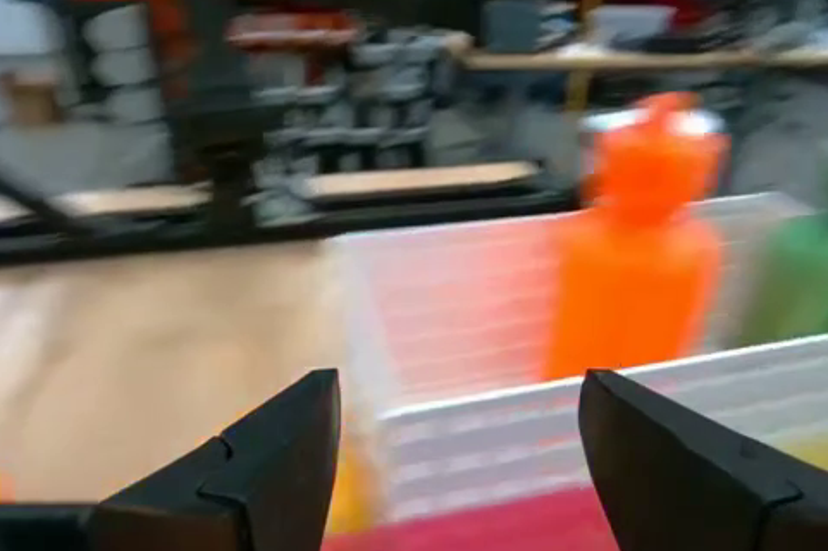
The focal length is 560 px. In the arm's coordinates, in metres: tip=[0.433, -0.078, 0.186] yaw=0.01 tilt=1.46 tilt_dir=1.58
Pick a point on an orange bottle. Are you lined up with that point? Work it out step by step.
Orange bottle: pixel (642, 257)
Going straight down, the gripper lands: below the picture
Error right in the picture ≈ 0.094 m
Error up in the picture ≈ 0.135 m
Picture right, in the arm's axes = (cos(yaw), sin(yaw)) = (cos(0.01), sin(0.01)) = (1.000, 0.010)
Picture up, in the arm's axes = (-sin(yaw), cos(yaw)) = (-0.010, 1.000)
Move = error right · picture right + error up · picture up = 0.094 · (1.000, 0.010) + 0.135 · (-0.010, 1.000) = (0.093, 0.136) m
New position = tip + move = (0.433, -0.078) + (0.093, 0.136) = (0.526, 0.058) m
Distance to move = √(0.093² + 0.136²) = 0.165 m
Lined up (within 0.02 m)? 0.165 ≥ 0.02, so no
